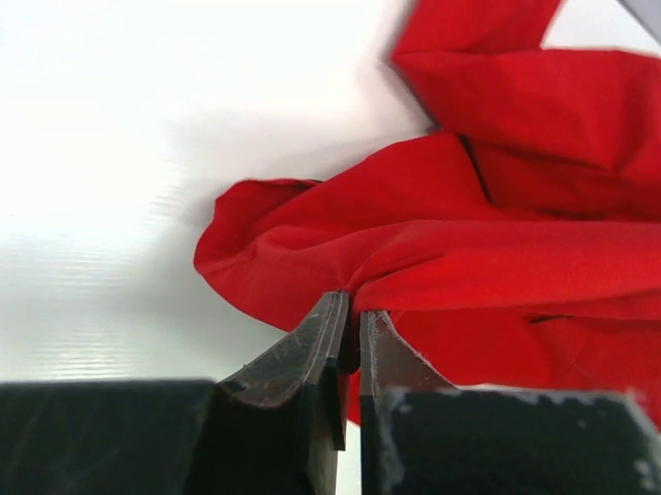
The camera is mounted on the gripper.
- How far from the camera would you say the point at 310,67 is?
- around 14.5 inches
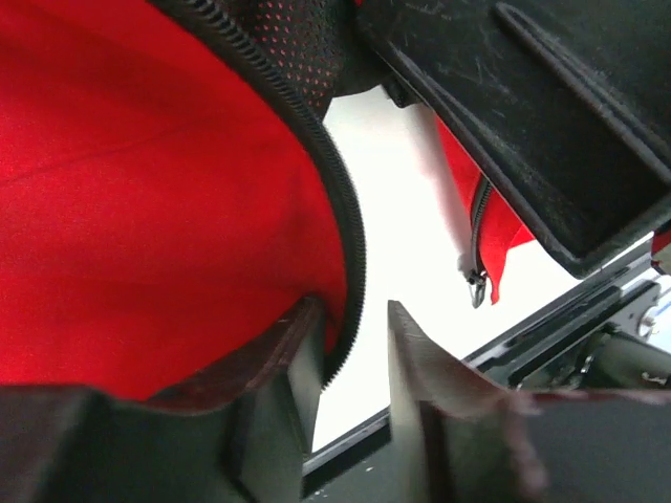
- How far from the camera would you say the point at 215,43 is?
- around 3.8 inches
